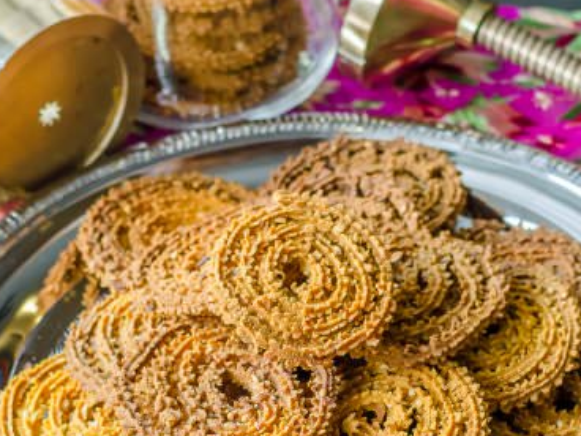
Query: How far off is the brass lid at pixel [54, 106] from whoever took this picture? I need it in inches.
Result: around 27.8 inches
